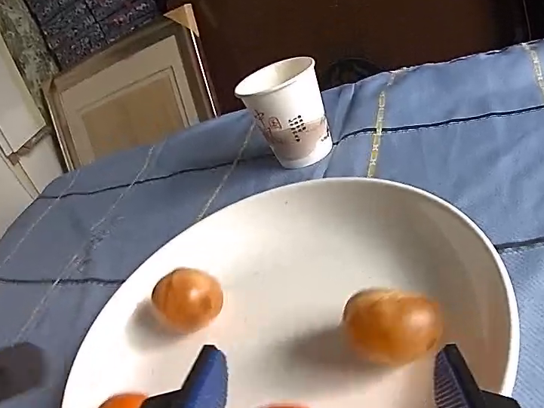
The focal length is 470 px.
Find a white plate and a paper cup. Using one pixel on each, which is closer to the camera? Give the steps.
White plate: pixel (290, 252), depth ≈ 30.9 cm
Paper cup: pixel (281, 92), depth ≈ 36.0 cm
Comparison: 30.9 < 36.0
Answer: white plate
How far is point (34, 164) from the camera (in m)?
1.370
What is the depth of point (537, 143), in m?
0.328
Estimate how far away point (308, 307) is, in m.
0.272
